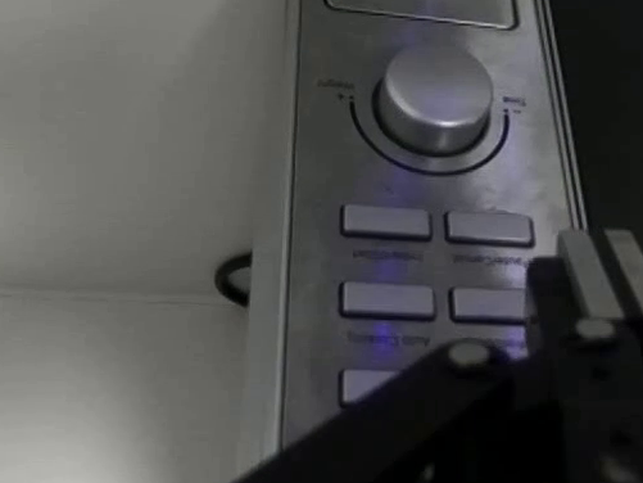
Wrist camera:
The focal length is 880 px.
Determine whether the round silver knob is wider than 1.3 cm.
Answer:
yes
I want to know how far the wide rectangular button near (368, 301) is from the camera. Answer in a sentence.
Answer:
The estimated depth of the wide rectangular button near (368, 301) from the camera is 20.9 cm.
